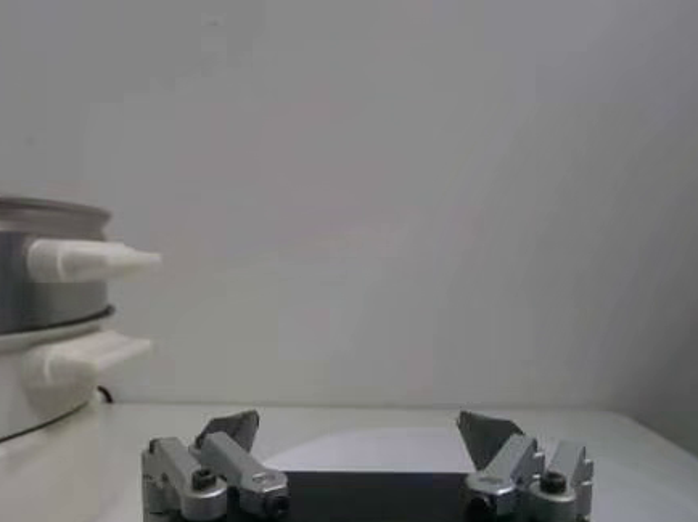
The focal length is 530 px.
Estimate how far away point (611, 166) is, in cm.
62.1
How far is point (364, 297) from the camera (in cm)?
64.3
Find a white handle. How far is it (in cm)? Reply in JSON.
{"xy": [69, 362], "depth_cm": 29.0}
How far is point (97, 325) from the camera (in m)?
0.344
